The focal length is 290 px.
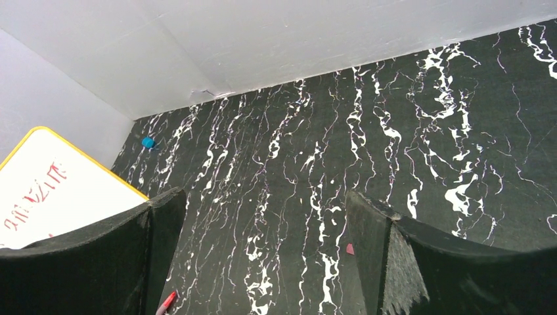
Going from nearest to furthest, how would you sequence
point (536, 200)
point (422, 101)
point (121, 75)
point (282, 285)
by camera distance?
point (536, 200) → point (282, 285) → point (422, 101) → point (121, 75)

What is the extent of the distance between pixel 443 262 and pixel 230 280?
0.441m

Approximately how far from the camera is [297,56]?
1.933ft

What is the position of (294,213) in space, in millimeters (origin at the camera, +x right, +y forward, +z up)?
(25, 462, -86)

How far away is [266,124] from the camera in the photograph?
60.7 centimetres

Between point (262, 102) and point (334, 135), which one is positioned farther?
point (262, 102)

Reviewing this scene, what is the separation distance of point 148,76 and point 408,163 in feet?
2.173

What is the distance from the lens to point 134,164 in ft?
2.571

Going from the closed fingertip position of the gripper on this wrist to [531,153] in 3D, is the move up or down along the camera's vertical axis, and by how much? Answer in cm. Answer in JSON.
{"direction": "up", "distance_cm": 2.6}

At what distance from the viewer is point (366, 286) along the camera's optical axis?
0.383ft

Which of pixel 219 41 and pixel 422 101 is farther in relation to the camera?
pixel 219 41

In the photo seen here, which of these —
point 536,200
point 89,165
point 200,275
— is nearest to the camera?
point 536,200

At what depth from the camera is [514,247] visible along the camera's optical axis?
0.307m

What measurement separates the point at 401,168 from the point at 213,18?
44.5 cm

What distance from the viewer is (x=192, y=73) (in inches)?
27.49

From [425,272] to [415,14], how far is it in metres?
0.514

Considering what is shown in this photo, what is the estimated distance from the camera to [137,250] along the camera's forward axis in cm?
9.8

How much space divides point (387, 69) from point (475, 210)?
0.297 meters

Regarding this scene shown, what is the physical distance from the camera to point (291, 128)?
22.22 inches

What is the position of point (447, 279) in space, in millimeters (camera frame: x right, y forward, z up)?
(37, 62, -26)

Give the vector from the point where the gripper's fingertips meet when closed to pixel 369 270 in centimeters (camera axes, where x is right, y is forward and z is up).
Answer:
(4.4, -3.7, -2.6)

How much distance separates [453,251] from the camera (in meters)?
0.062

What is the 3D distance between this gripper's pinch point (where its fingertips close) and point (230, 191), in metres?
0.419

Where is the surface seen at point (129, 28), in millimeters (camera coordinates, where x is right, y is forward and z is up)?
(-327, 619, 289)

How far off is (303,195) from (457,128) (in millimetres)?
249

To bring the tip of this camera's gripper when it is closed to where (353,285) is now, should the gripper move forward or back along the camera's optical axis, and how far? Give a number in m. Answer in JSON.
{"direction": "forward", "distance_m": 0.216}

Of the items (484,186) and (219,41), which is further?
(219,41)
